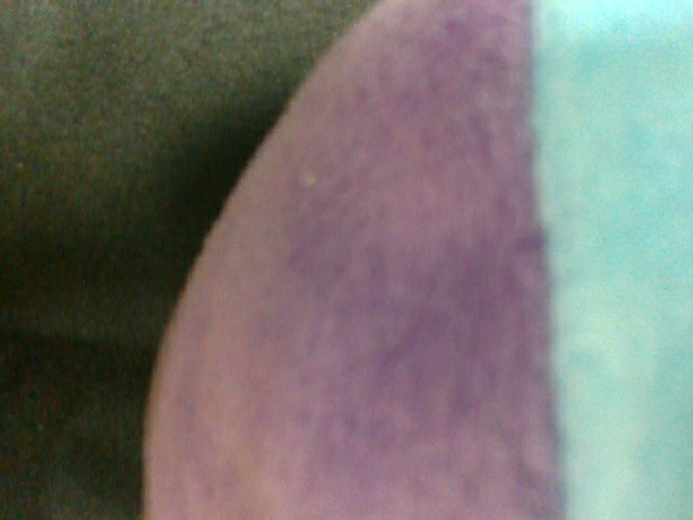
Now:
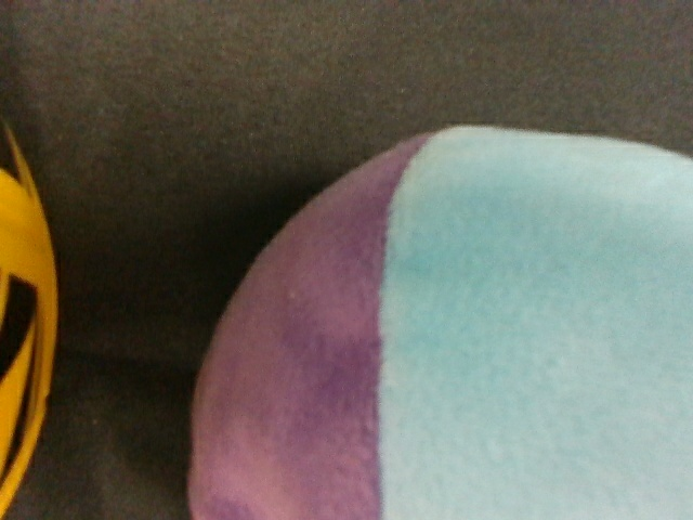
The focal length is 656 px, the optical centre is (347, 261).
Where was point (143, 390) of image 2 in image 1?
[105, 384]
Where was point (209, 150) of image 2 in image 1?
[190, 50]
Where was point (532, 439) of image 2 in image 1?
out of view
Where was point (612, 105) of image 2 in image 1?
out of view
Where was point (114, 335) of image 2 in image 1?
[64, 308]
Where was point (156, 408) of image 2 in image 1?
[123, 409]
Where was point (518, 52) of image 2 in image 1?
out of view
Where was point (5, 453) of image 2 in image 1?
out of view
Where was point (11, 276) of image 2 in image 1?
out of view
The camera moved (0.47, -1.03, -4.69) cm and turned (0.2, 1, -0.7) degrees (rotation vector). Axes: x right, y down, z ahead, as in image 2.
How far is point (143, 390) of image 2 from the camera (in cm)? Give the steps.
In image 1: (105, 384)
Lens distortion: small
Without the rotation = (105, 384) rotated by (-0.2, -1, 0.7) degrees = (90, 384)
Parallax in x = 90 - 143 = -53 px
Pixels from centre = 90 - 347 = -257 px
Depth = (focal length * move right - pixels from centre * move ahead) / parallax = (656 * 0.47 - (-257) * (-4.69)) / (-53) = (308.32 - 1205.33) / (-53) = -897.01 / (-53) = 16.9 cm
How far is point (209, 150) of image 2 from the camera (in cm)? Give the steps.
In image 1: (190, 50)
Lens distortion: small
Without the rotation = (190, 50) rotated by (-0.2, -1, 0.7) degrees = (181, 50)
Parallax in y = 50 - 150 = -100 px
Pixels from centre = 50 - 261 = -211 px
Depth = (focal length * move down - pixels from centre * move ahead) / parallax = (656 * (-1.03) - (-211) * (-4.69)) / (-100) = (-675.68 - 989.59) / (-100) = -1665.27 / (-100) = 16.7 cm
